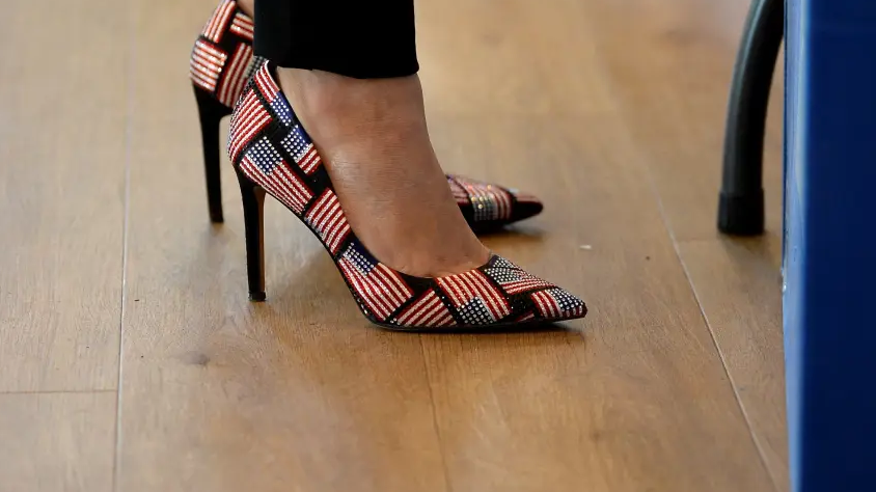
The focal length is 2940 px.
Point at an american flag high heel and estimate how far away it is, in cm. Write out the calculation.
Pixel: (370, 278)
Edge pixels: (229, 144), (541, 325)
Span in pixels = √((541 - 229)² + (325 - 144)²) = 361 px
Actual span ≈ 22.0 cm
Distance = focal length × actual span / span in pixels = 2940 × 22.0 / 361 = 179.2 cm
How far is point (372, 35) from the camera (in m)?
1.743
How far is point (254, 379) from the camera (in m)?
1.733
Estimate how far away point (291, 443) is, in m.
1.654
